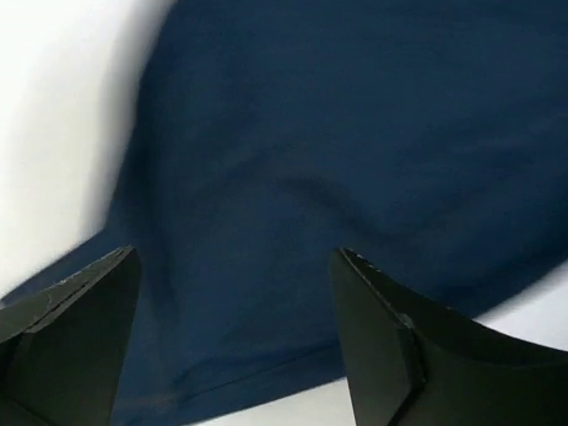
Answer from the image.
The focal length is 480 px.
Under 100 millimeters from the camera, the blurred blue trousers at <379, 127>?
no

Of the surface at <528, 332> and the surface at <504, 124>, which is a longer way from the camera?
Looks like the surface at <528, 332>.

For this photo, is the surface at <190, 230> or the surface at <342, 91> closer to the camera?
I'd say the surface at <342, 91>.

Distance of the surface at <216, 44> from the lens? No need to be exact.
251 millimeters, roughly.

